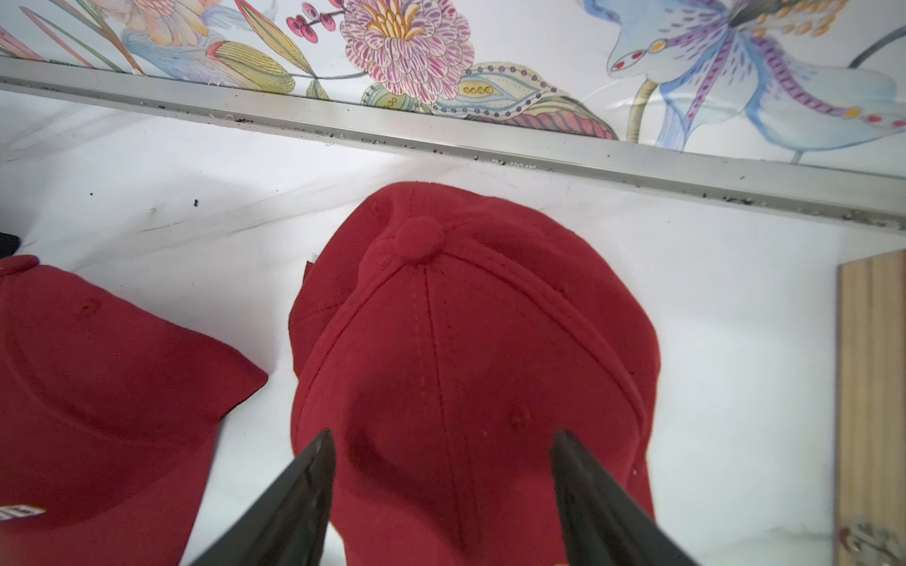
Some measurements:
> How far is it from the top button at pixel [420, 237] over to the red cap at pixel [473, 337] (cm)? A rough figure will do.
3 cm
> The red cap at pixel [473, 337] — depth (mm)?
96 mm
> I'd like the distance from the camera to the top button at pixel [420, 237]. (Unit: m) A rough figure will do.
0.10 m
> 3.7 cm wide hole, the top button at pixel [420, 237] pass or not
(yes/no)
Yes
